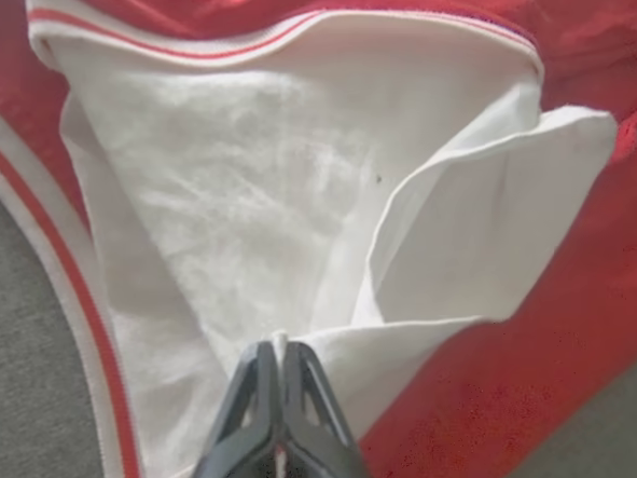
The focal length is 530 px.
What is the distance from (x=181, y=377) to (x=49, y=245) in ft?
0.162

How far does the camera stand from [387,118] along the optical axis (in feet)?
0.525

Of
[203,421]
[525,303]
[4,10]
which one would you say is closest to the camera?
[203,421]

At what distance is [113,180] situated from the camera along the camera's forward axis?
142mm

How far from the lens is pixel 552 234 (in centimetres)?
15.4

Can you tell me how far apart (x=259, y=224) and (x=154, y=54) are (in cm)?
5.5

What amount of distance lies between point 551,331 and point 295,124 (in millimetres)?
104

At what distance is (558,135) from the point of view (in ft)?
0.492

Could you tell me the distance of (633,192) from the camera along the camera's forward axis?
201 millimetres

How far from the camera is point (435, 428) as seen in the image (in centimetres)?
14.7

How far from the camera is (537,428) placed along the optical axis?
0.526ft

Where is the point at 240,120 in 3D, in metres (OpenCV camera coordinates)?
(-0.021, -0.032, 0.150)

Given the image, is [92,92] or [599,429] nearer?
[92,92]

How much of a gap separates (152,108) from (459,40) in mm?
92

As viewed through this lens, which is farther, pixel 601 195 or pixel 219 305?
pixel 601 195

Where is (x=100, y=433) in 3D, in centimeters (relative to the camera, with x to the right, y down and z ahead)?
(-5.3, 4.7, 12.1)

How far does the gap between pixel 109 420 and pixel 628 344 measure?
16.8cm

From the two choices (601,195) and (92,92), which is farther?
(601,195)

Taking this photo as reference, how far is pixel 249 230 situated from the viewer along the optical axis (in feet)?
0.454

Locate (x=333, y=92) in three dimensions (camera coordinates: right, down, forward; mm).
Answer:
(4, -42, 160)

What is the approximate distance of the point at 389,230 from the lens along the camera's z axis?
0.434 ft

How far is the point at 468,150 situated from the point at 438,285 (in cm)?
3.5

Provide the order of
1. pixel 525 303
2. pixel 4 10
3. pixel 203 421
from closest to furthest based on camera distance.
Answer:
pixel 203 421, pixel 4 10, pixel 525 303
